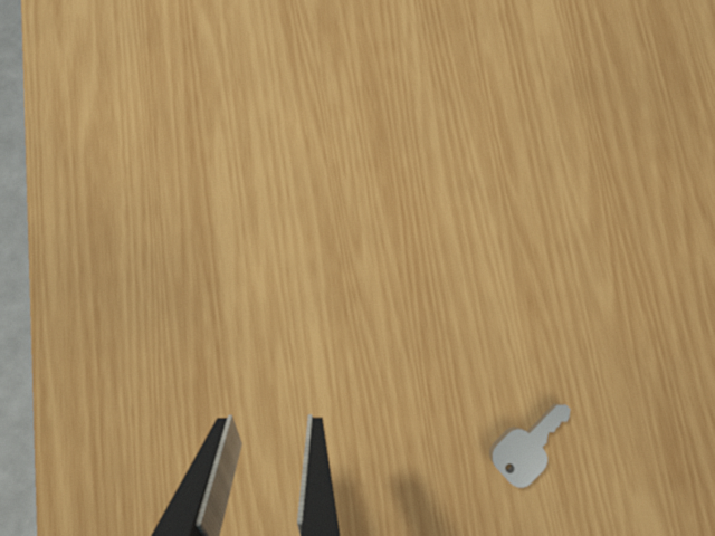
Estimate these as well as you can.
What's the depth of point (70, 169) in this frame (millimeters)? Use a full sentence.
From the lens, point (70, 169) is about 172 millimeters away.
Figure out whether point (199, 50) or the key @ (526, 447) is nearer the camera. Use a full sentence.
Of the key @ (526, 447) and point (199, 50), nearest the camera position is the key @ (526, 447).
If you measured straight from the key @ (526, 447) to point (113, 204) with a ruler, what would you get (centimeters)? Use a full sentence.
A straight line from the key @ (526, 447) to point (113, 204) would be 21.7 centimeters long.
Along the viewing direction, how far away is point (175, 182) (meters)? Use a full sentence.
The range from the camera to point (175, 182) is 0.171 meters.
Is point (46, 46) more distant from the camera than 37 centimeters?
No
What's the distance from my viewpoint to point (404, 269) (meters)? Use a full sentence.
The range from the camera to point (404, 269) is 0.165 meters.
